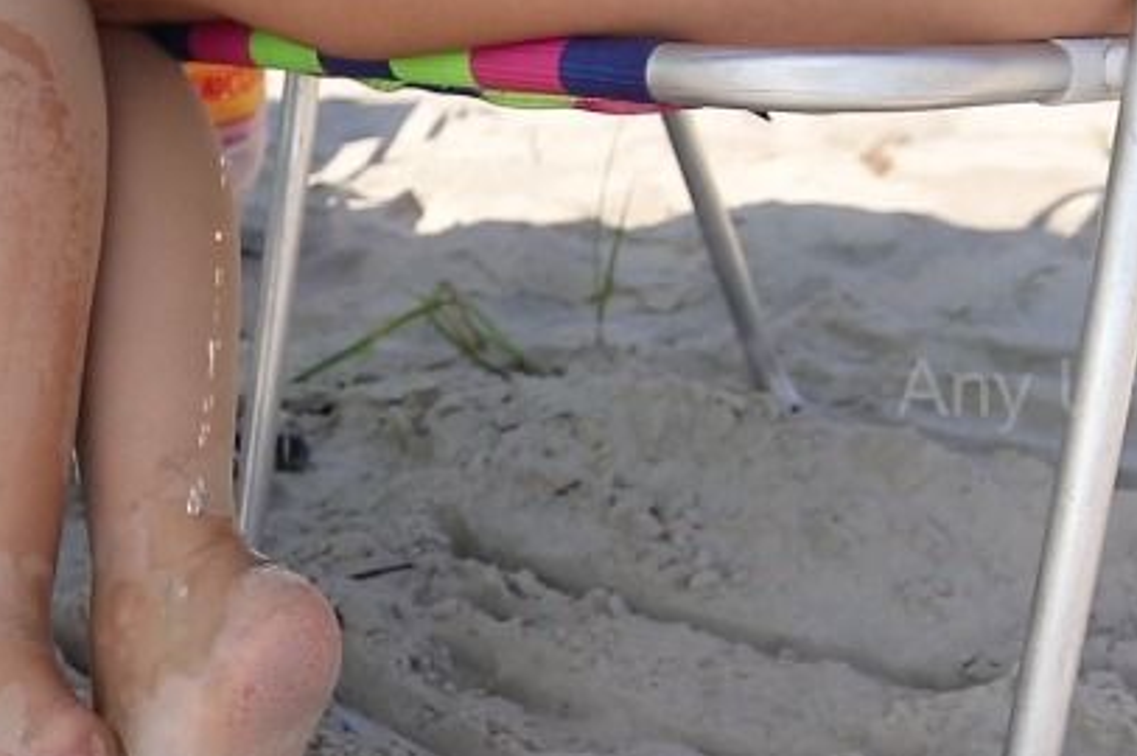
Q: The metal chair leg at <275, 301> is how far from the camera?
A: I'd say 1.25 m.
